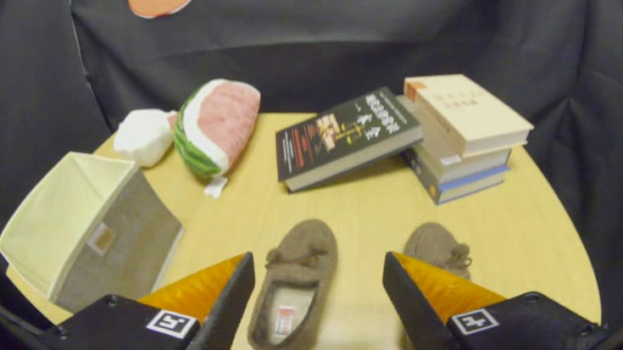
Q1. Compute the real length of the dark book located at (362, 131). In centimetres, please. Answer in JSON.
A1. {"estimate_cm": 27}

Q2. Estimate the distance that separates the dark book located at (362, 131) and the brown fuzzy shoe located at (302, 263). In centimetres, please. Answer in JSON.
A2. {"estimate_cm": 29}

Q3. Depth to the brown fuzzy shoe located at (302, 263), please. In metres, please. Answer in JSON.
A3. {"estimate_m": 0.29}

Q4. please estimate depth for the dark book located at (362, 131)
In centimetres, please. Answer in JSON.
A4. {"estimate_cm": 50}

